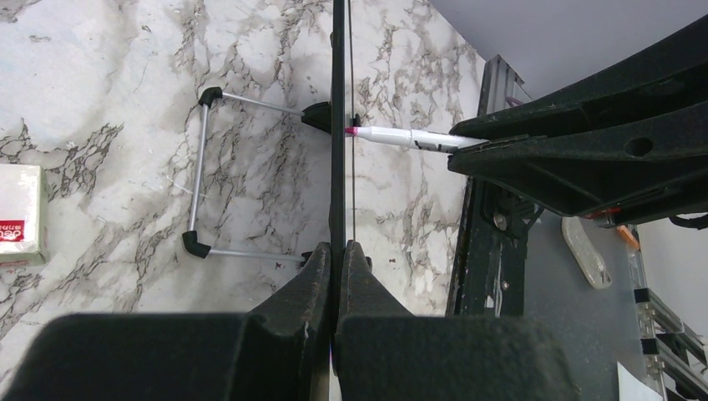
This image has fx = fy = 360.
What distance separates the marker from the camera, in centimeters? Return JSON.
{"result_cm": 18.3}

how far do I still have to push forward to be even with the small white box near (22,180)
Measure in centimeters. Return JSON.
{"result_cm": 6.7}

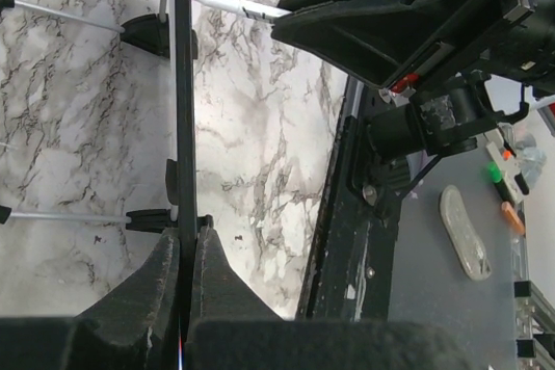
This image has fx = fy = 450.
What distance separates the white marker from the camera, in centimeters? Return JSON.
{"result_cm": 26.8}

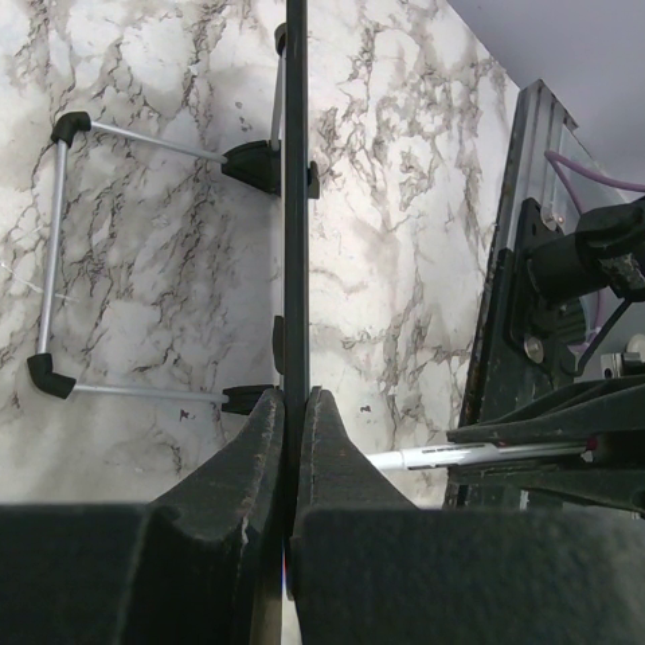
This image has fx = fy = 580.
What distance separates the white marker from the camera, in centimeters? Return JSON.
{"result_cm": 26.1}

